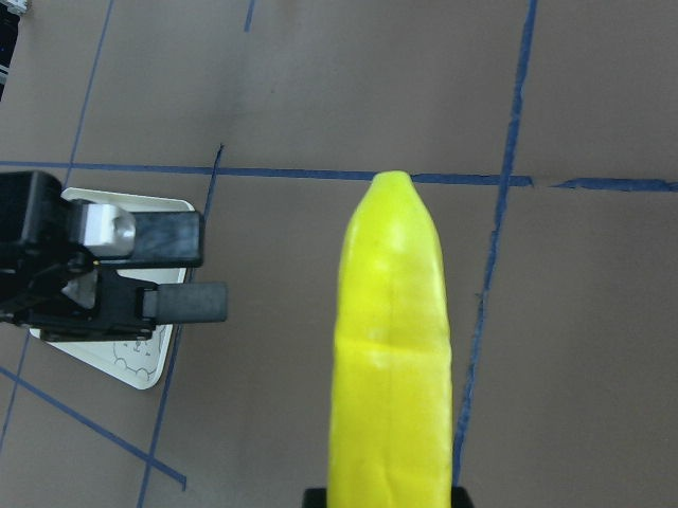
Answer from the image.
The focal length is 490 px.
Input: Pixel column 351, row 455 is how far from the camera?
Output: Close to 5.1 in.
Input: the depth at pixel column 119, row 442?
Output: Looks like 27.1 in.
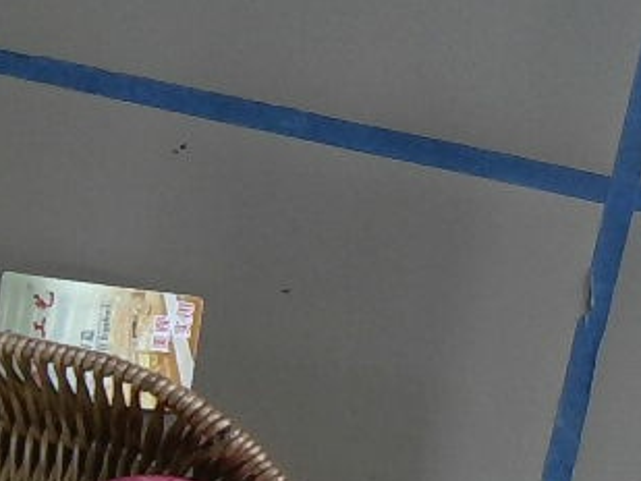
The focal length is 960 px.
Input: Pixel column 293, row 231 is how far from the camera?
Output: Close to 13.9 in.
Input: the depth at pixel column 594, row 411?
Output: Looks like 12.9 in.
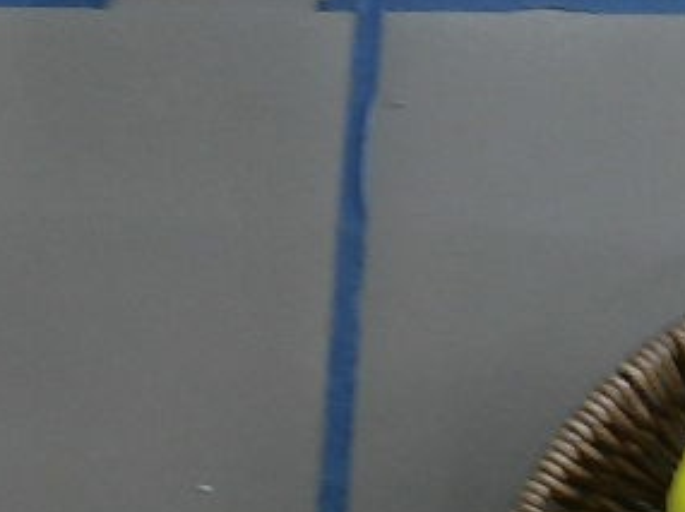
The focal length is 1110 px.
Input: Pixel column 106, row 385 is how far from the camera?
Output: Close to 14.0 in.
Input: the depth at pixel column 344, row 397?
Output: Looks like 14.0 in.
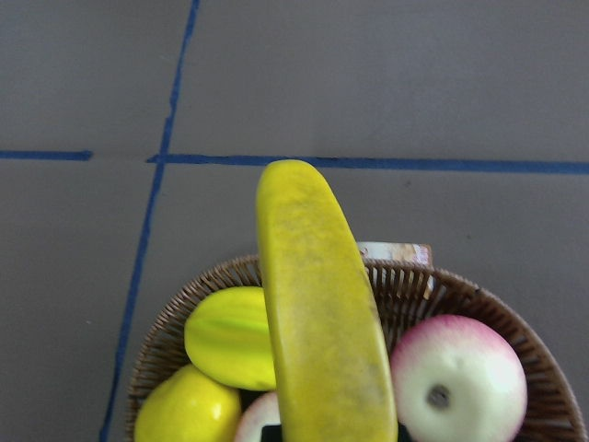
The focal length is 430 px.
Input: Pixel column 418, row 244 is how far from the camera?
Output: Close to 13.8 in.
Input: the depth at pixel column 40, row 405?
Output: Looks like 15.7 in.
